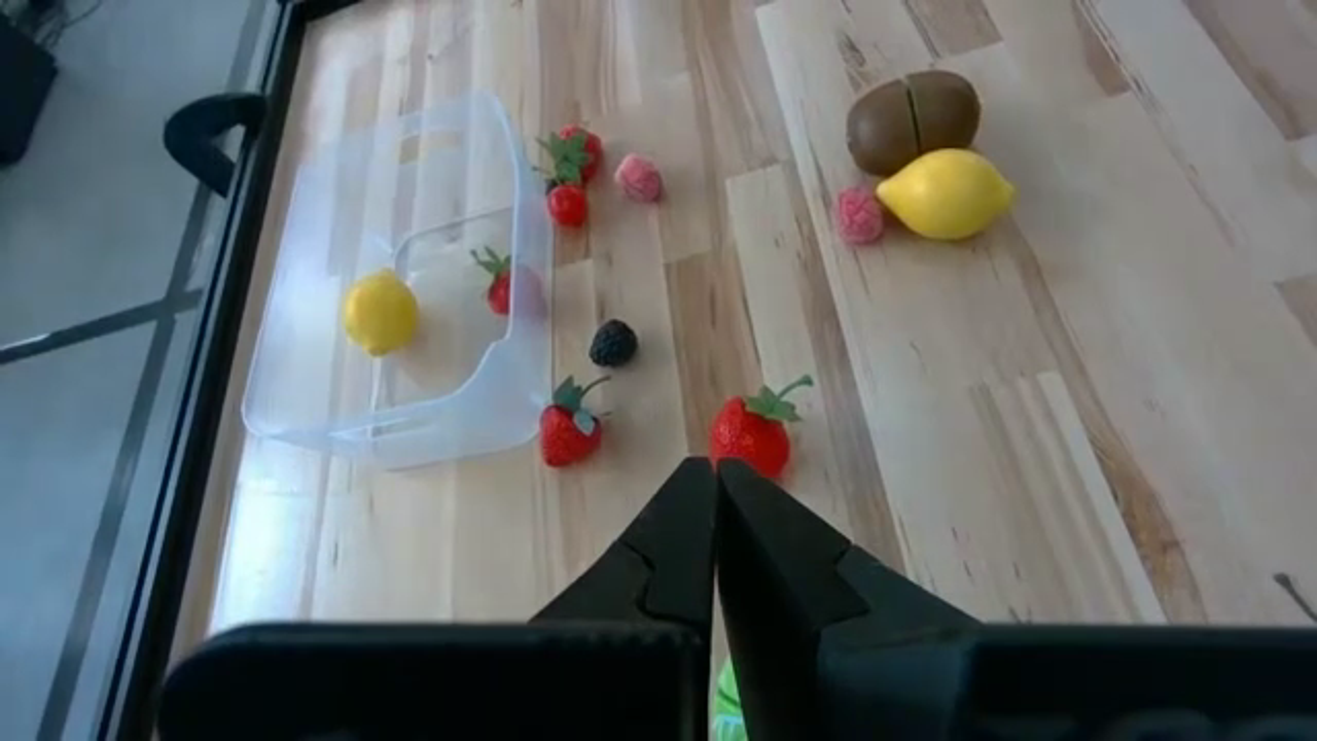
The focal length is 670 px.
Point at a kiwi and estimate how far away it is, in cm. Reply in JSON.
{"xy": [914, 120], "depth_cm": 32.8}
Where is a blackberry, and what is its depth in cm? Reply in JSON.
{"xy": [614, 342], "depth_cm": 35.0}
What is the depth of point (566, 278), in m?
0.396
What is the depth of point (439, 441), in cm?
37.3
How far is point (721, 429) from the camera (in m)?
0.301
